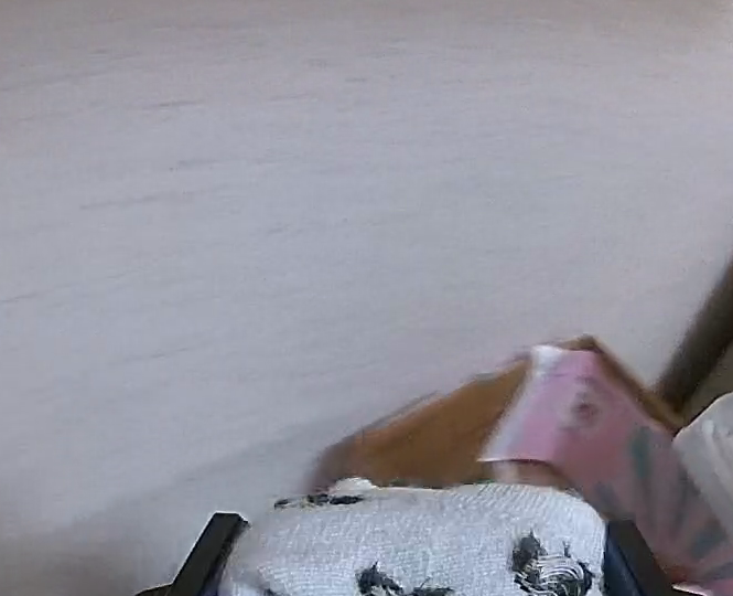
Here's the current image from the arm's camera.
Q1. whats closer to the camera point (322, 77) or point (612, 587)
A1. point (612, 587)

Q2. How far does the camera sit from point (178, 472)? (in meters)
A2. 0.286

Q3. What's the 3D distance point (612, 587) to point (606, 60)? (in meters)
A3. 0.240

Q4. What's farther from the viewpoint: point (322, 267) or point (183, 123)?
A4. point (322, 267)

